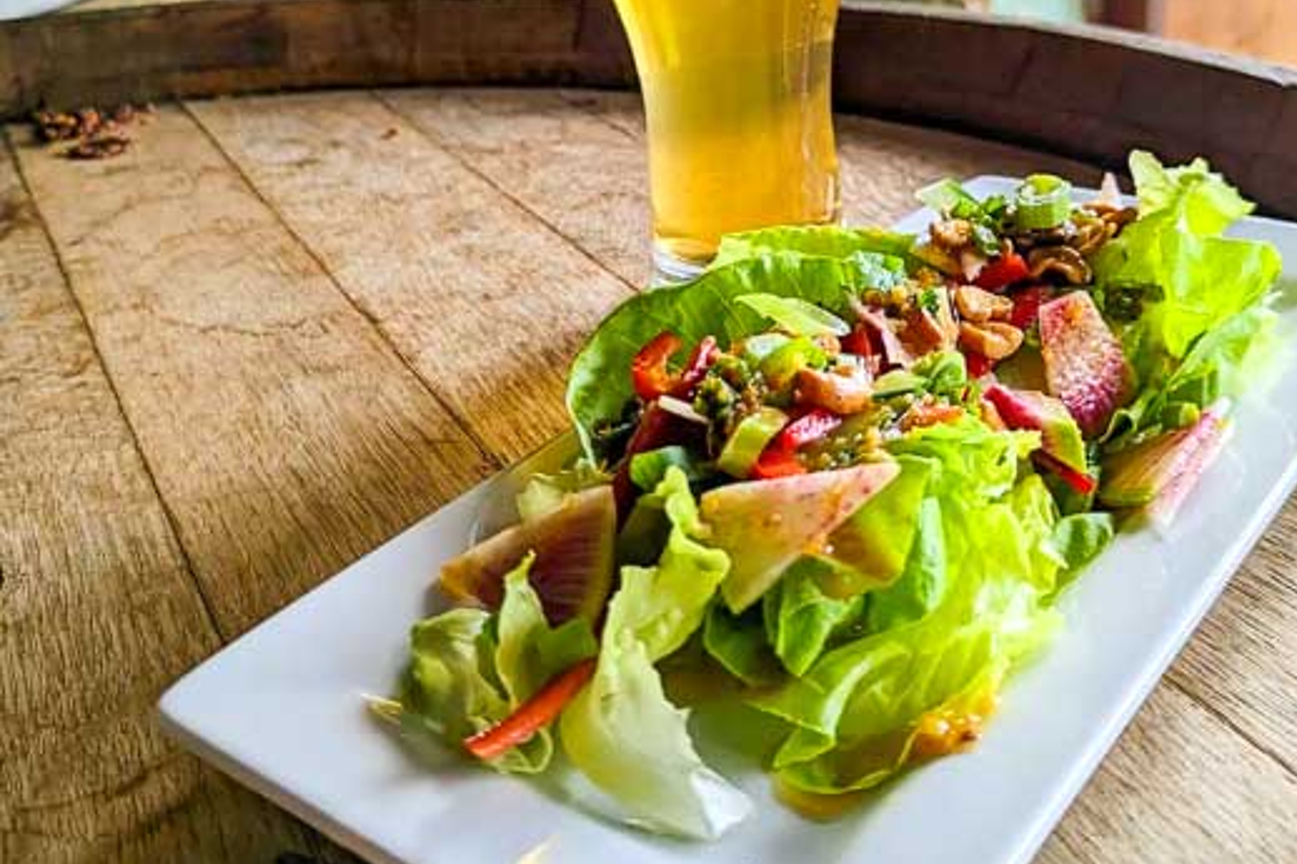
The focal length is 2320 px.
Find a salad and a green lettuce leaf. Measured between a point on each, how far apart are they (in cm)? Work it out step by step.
Salad: pixel (840, 492), depth ≈ 40.9 cm
Green lettuce leaf: pixel (634, 689), depth ≈ 38.8 cm
Gap across the image ≈ 4.6 cm
Depth gap = 40.9 - 38.8 = 2.1 cm
Distance = √(gap across the image² + depth gap²) = √(4.6² + 2.1²) = 5.1 cm
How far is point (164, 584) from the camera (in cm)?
47.0
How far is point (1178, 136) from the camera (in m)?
0.63
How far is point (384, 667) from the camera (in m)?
0.41
